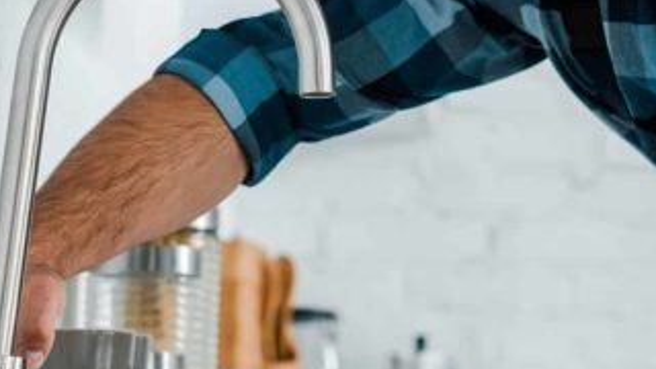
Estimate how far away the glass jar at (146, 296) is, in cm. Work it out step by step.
Edge pixels: (182, 232), (182, 358)
Real span ~ 13.6 cm
Apparent span = 358 - 232 = 126 px
Focal length ~ 1840 px
Distance from the camera = focal length * real span / apparent span = 1840 * 13.6 / 126 = 198.6 cm
